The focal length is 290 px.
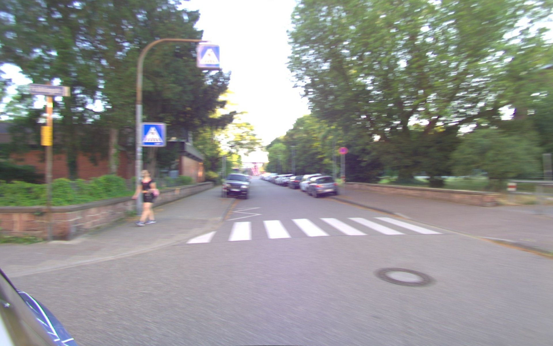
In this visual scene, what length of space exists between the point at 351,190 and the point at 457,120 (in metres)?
9.22

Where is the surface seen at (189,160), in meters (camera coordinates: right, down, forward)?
(-7.93, -1.04, 27.37)

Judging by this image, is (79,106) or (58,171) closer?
(79,106)

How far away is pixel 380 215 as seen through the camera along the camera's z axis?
10.9 metres

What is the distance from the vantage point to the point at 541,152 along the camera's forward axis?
12.0 m

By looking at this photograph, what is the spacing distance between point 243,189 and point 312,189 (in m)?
4.79

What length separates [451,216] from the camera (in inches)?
382

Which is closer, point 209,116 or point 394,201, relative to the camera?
point 394,201

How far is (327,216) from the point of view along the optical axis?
34.8 feet

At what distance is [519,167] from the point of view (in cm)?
1144

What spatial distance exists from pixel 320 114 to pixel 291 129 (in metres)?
34.9

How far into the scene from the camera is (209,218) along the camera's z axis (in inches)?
399

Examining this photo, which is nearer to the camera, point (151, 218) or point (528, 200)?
point (151, 218)

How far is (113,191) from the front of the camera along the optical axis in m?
9.58

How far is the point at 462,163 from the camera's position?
47.3 ft

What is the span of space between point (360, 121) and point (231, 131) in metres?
22.5

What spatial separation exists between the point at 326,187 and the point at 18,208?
16524mm

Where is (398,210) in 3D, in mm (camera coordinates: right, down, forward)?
(4990, 1492, 11324)

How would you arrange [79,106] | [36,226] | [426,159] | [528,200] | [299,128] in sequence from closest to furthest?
[36,226] < [528,200] < [79,106] < [426,159] < [299,128]

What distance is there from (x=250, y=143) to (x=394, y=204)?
28.3 meters

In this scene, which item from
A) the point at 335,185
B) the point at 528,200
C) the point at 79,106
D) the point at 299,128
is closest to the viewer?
the point at 528,200

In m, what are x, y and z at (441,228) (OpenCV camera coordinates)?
(4.77, 1.53, 8.07)

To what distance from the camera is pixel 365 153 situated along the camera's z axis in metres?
28.9
